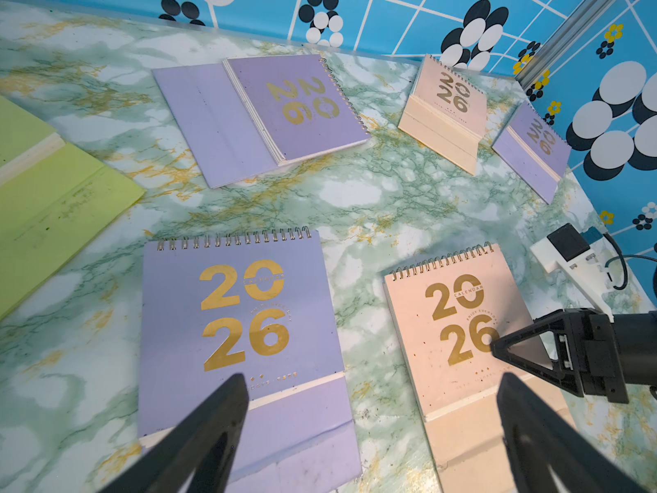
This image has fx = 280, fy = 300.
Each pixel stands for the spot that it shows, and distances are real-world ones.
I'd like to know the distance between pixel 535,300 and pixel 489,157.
roughly 0.249 m

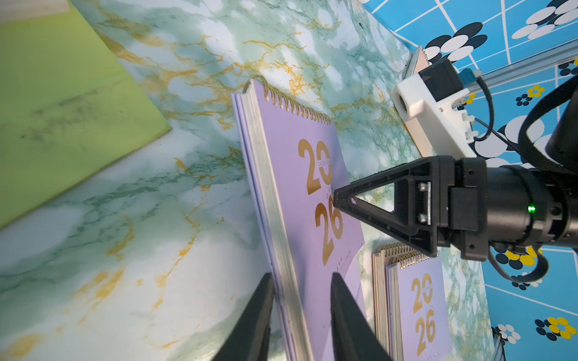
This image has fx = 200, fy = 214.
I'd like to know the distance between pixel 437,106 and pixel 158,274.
roughly 0.234 m

